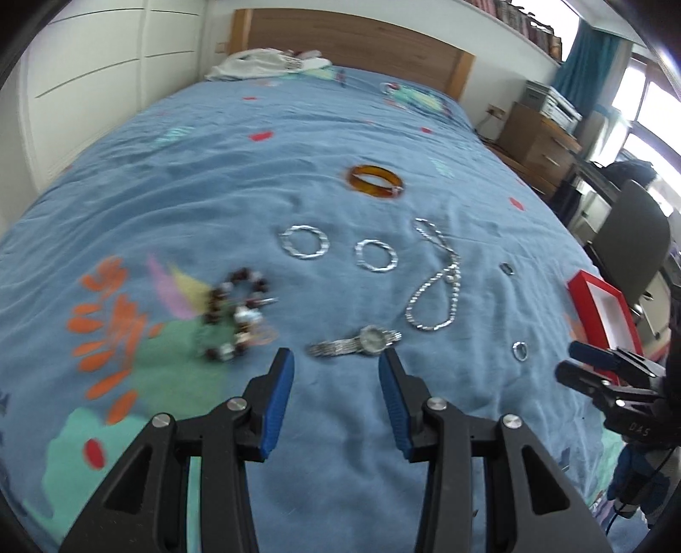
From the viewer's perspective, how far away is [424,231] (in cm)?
28.2

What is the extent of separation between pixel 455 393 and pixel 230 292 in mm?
189

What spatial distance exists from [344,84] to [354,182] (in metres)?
1.042

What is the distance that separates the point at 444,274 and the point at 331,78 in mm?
1225

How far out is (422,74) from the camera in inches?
46.69

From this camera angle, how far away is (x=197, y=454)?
2.47 inches

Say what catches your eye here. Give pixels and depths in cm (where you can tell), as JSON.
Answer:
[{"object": "chair", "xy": [629, 238]}, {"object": "amber bangle", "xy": [377, 181]}, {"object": "beaded bracelet", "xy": [236, 315]}, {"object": "silver chain necklace", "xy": [434, 280]}, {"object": "silver watch", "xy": [357, 341], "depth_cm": 18.8}]

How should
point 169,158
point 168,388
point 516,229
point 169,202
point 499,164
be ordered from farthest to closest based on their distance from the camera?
point 499,164 → point 516,229 → point 169,158 → point 169,202 → point 168,388

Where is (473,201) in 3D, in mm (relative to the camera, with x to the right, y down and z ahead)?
(227, -142, 380)

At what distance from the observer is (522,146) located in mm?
1260

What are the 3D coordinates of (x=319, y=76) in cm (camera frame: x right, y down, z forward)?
(-8.4, -101.0, 95.5)

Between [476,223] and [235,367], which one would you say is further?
[476,223]

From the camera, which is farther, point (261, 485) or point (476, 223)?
point (476, 223)

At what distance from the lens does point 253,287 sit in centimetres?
19.5

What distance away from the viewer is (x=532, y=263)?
11.99 inches

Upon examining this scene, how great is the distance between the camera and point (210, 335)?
0.166m

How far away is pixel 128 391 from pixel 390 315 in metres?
0.209

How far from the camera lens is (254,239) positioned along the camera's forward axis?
224 mm
